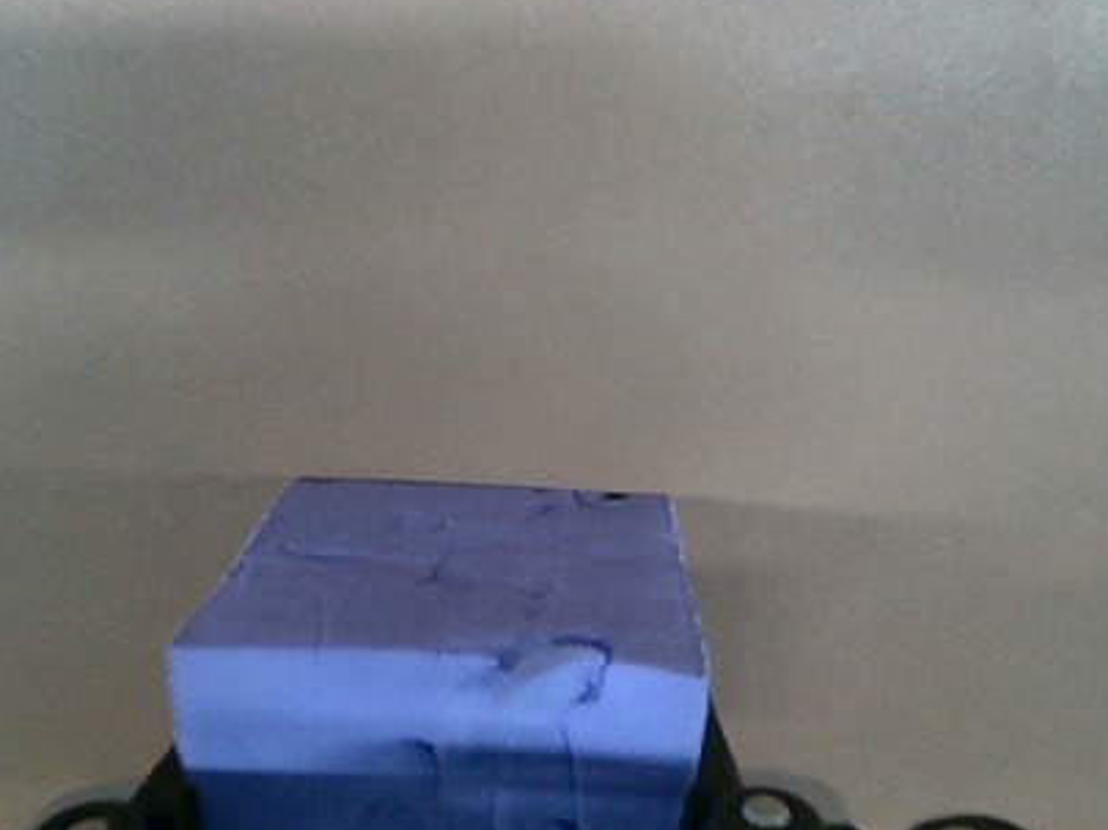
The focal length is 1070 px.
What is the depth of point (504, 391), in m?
0.168
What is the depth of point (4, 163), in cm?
16.2
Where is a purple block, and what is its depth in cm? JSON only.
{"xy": [444, 685], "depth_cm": 11.7}
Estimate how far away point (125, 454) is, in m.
0.174
